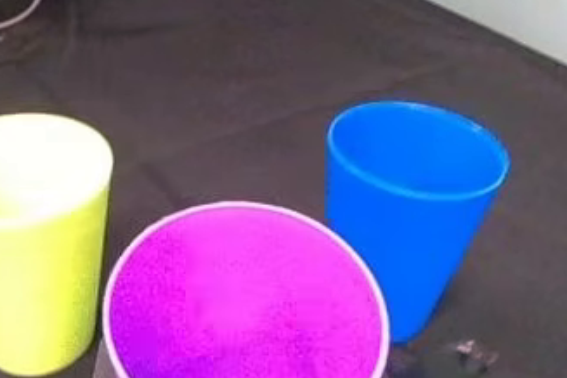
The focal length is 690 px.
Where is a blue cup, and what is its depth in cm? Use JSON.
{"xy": [418, 174], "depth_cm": 28.4}
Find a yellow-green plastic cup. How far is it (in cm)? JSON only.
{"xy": [14, 186], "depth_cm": 25.6}
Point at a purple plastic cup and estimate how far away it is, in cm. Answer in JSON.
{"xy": [248, 326], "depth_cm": 17.9}
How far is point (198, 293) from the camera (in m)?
0.175
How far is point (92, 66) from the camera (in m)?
0.467
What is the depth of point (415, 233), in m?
0.231
